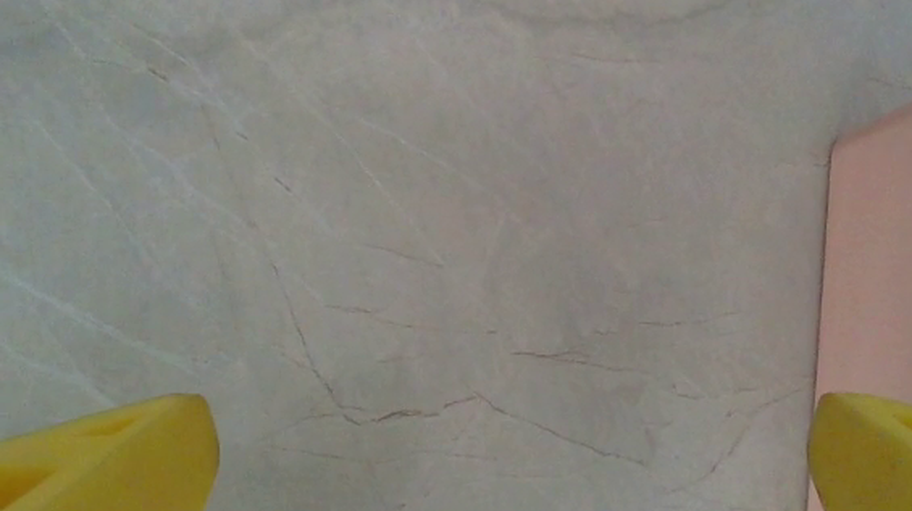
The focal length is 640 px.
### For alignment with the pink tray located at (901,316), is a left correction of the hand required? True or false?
false

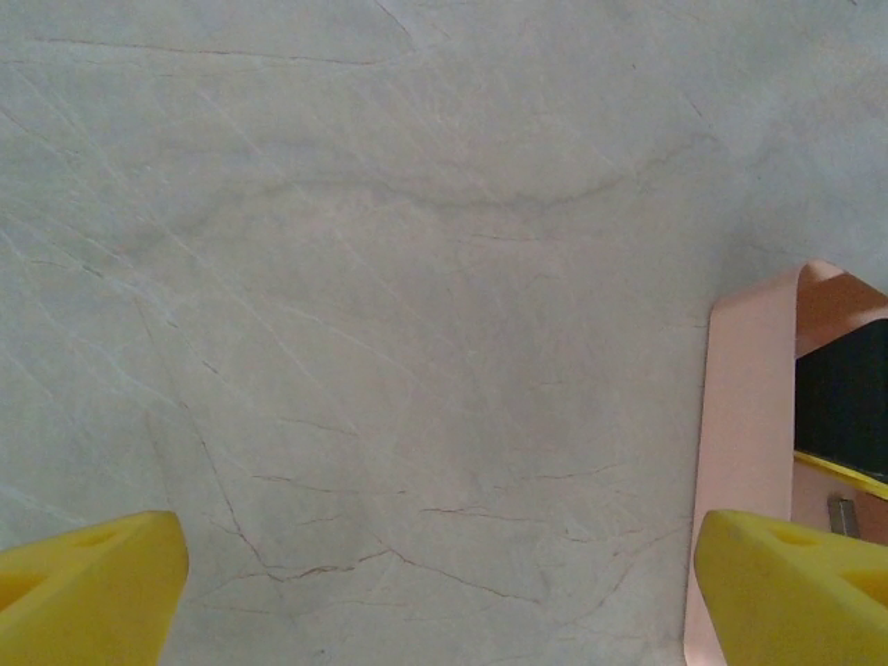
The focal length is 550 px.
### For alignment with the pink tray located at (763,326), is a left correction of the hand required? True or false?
false

